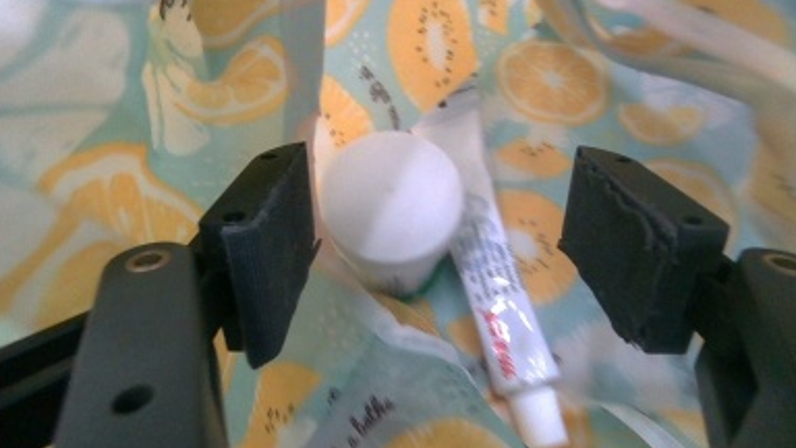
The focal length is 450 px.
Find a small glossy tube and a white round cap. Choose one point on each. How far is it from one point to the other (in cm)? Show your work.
Small glossy tube: at (494, 314), depth ≈ 15.3 cm
White round cap: at (390, 206), depth ≈ 13.9 cm
Gap in the image plane ≈ 5.0 cm
Depth gap = 15.3 - 13.9 = 1.4 cm
Straight-line distance = √(gap in the image plane² + depth gap²) = √(5.0² + 1.4²) = 5.2 cm
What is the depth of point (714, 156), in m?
0.186
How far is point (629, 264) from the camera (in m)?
0.091
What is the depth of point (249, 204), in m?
0.082
